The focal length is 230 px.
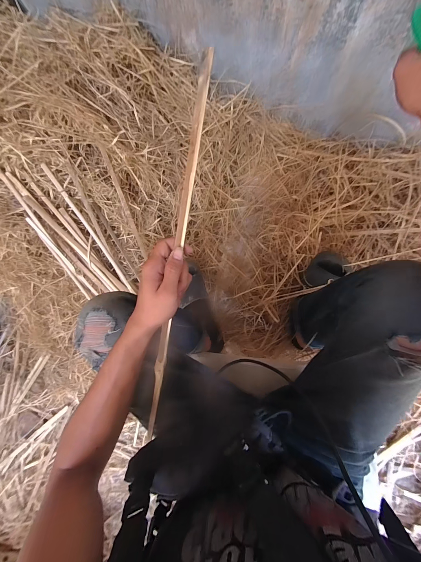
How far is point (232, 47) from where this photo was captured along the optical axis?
2.003 feet

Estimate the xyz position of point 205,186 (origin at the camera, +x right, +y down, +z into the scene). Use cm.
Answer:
(-1.7, -32.3, 78.4)

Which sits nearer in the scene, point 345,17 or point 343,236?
point 345,17

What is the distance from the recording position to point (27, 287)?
77.7 centimetres

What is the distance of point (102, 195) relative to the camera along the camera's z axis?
0.64m

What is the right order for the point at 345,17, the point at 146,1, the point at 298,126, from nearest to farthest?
the point at 345,17, the point at 146,1, the point at 298,126

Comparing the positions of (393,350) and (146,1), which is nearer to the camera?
(393,350)

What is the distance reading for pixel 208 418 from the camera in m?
0.45

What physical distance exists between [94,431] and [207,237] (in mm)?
654

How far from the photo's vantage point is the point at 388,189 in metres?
0.66

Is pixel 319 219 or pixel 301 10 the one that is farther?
pixel 319 219

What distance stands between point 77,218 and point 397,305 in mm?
740

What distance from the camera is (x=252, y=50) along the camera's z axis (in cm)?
60.0

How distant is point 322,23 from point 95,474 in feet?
3.11

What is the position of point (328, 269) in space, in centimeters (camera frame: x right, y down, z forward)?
(35.9, -3.4, 69.9)

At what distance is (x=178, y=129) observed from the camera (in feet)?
2.21

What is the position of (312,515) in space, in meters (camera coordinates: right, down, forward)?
(0.112, 0.258, 0.253)

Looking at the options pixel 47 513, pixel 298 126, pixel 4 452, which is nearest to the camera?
pixel 47 513

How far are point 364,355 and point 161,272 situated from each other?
306mm

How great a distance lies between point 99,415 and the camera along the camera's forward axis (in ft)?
1.09

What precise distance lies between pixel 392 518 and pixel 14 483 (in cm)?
121.9

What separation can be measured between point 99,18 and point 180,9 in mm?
215

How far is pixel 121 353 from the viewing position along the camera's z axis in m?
0.34
